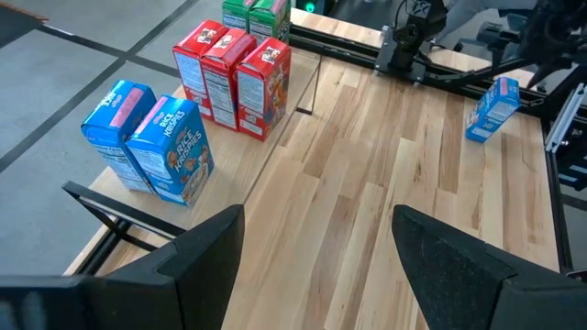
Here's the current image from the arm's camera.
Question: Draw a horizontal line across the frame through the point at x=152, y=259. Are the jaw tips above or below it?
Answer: In the frame, the jaw tips are above the point at x=152, y=259.

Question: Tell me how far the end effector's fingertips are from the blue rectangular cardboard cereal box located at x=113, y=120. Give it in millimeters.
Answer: I'd put it at 273 mm.

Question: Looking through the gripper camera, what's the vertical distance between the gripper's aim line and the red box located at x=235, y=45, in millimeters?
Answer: 73 mm up in the wrist view.

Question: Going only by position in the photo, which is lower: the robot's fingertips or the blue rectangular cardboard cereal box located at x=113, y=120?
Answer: In the photo, the robot's fingertips appear lower than the blue rectangular cardboard cereal box located at x=113, y=120.

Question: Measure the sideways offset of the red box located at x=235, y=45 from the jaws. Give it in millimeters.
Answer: From here, 87 mm to the left.

